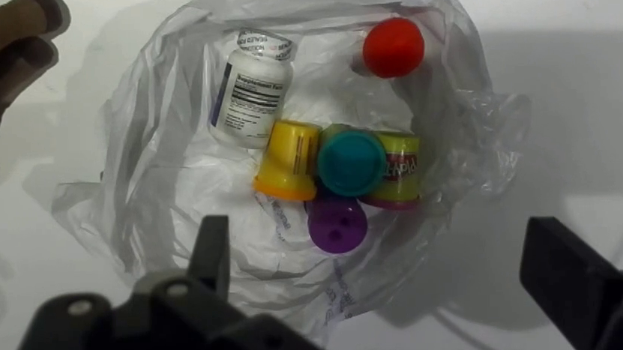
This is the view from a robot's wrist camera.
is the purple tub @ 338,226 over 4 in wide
no
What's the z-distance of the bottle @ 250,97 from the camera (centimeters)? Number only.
39.3
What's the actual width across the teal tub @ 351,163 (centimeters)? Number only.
5.3
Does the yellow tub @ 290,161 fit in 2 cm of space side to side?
no
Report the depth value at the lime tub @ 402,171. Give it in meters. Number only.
0.426
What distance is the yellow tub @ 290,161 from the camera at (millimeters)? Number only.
417
